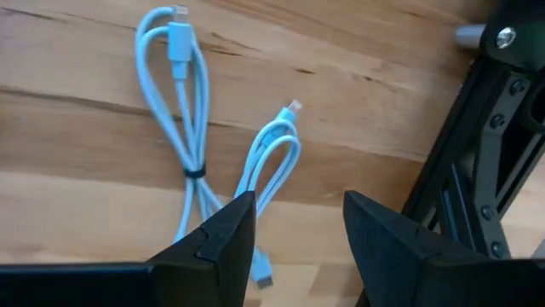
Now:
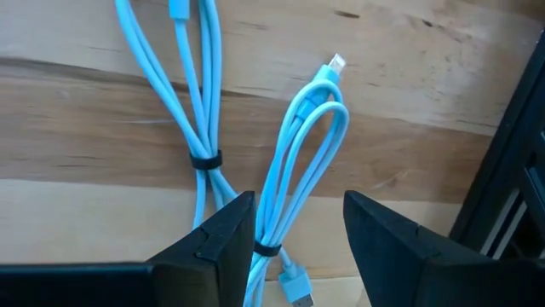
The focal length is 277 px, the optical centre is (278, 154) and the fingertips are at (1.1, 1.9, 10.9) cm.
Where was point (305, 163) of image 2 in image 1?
[268, 176]
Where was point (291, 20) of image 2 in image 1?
[261, 75]
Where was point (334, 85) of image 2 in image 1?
[290, 123]
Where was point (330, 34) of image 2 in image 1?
[291, 86]
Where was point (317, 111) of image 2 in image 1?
[276, 141]
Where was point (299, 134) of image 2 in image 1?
[262, 157]
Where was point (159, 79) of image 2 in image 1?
[162, 114]
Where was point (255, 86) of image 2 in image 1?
[233, 120]
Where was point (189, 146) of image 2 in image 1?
[181, 161]
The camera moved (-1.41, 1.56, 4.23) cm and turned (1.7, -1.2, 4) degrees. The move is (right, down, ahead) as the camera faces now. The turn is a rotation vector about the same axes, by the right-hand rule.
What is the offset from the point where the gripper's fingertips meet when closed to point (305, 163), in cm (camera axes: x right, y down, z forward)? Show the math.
In image 1: (268, 176)
Lens distortion: small
Corrected for the turn = (268, 176) rotated by (-1.7, 1.2, -4) degrees = (276, 185)
Disparity in x = 276 - 305 = -29 px
Pixels from centre = 276 - 278 = -2 px
Depth = (focal length * move right - pixels from centre * move ahead) / disparity = (277 * (-1.41) - (-2) * 4.23) / (-29) = (-390.57 - (-8.46)) / (-29) = -382.11 / (-29) = 13.2 cm
Right of the camera = (x - centre x) * depth / focal length = (305 - 278) * 13.2 / 277 = 1.3 cm
Down from the camera = (y - centre y) * depth / focal length = (163 - 154) * 13.2 / 277 = 0.4 cm
From the fingertips = (right, down, depth) - fingertips = (1.3, 0.4, 13.2) - (1.1, 1.9, 10.9) = (0.2, -1.5, 2.3) cm
Is that point where the fingertips would close? no
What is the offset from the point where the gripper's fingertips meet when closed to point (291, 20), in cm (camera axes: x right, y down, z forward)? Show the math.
In image 1: (261, 75)
Lens distortion: small
Corrected for the turn = (261, 75) rotated by (-1.7, 1.2, -4) degrees = (262, 85)
Disparity in y = 85 - 20 = 65 px
Pixels from centre = 85 - 154 = -69 px
Depth = (focal length * move down - pixels from centre * move ahead) / disparity = (277 * 1.56 - (-69) * 4.23) / 65 = (432.12 - (-291.87)) / 65 = 723.99 / 65 = 11.1 cm
Right of the camera = (x - centre x) * depth / focal length = (291 - 278) * 11.1 / 277 = 0.5 cm
Down from the camera = (y - centre y) * depth / focal length = (20 - 154) * 11.1 / 277 = -5.4 cm
From the fingertips = (right, down, depth) - fingertips = (0.5, -5.4, 11.1) - (1.1, 1.9, 10.9) = (-0.6, -7.3, 0.2) cm
Is that point where the fingertips would close? no
